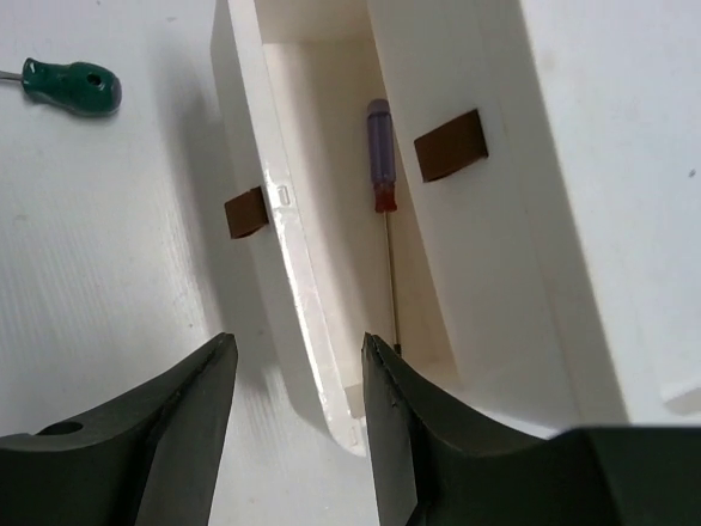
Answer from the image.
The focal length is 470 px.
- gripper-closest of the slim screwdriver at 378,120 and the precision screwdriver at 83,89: slim screwdriver
